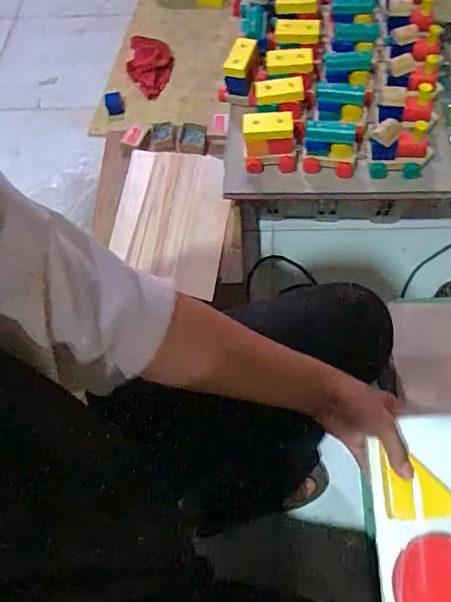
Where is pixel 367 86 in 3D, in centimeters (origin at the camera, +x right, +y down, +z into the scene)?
(26.3, -39.8, 84.9)

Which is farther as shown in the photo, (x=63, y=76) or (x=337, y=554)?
(x=63, y=76)

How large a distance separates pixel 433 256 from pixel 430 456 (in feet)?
2.05

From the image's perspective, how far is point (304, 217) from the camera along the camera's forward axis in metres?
1.08

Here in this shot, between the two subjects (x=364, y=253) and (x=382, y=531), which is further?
(x=364, y=253)

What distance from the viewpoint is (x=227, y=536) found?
0.86 m

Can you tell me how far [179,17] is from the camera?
1464 millimetres

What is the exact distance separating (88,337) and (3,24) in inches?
63.16

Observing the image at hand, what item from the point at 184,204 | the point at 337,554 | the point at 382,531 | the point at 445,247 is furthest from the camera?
the point at 445,247

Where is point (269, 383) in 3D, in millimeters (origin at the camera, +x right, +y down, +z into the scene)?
(42, 76, 463)

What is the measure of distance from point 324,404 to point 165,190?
60.4 centimetres

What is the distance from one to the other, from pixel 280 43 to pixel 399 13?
24.0 cm

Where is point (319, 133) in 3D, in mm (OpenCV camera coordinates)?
(160, -284, 792)

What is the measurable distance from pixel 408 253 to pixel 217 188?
1.449 ft

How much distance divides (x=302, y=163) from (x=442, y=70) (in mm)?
505

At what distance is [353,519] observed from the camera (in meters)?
0.81

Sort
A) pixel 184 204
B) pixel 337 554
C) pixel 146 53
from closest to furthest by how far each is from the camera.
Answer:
1. pixel 337 554
2. pixel 184 204
3. pixel 146 53

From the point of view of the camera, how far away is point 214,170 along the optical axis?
945mm

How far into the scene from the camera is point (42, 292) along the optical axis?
25.9 cm

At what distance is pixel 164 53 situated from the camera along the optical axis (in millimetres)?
1294

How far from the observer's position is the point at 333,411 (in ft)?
1.54

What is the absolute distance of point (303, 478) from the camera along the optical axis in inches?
33.46

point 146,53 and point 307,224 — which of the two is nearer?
point 307,224
